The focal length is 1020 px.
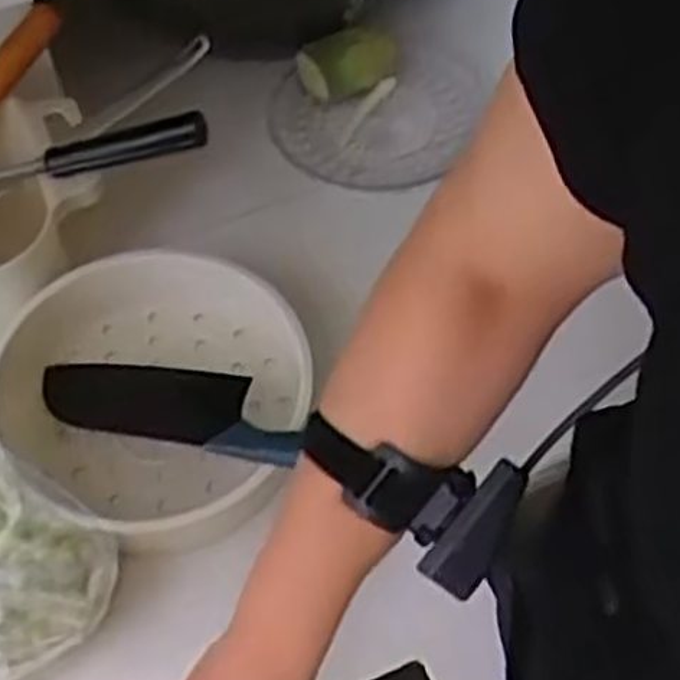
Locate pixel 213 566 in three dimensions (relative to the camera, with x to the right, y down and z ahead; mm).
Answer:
(-85, 153, 681)

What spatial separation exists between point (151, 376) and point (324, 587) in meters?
0.286

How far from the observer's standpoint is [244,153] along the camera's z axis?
892 mm

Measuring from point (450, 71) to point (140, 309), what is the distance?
1.222 ft

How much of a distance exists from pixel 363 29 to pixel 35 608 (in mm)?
582

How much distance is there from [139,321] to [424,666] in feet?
1.120

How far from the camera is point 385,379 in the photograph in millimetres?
466

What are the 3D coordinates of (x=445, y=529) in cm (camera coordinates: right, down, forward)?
(5.1, 9.2, 49.2)

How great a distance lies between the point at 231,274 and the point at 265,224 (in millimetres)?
120

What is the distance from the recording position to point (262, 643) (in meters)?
0.498

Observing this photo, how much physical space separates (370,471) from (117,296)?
0.363m

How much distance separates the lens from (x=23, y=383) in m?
0.760

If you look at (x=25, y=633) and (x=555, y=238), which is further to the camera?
(x=25, y=633)

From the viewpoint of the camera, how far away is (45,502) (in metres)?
0.653

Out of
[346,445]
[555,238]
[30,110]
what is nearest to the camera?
[555,238]

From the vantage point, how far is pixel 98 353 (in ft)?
2.576

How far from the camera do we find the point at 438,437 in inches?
18.90

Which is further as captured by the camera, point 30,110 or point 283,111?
point 283,111

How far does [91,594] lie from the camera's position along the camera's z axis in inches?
24.54

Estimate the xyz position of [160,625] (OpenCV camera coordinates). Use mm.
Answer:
(-118, 188, 661)

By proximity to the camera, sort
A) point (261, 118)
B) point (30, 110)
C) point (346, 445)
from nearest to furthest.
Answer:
point (346, 445) → point (30, 110) → point (261, 118)

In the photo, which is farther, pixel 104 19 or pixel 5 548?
pixel 104 19

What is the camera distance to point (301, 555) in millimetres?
492
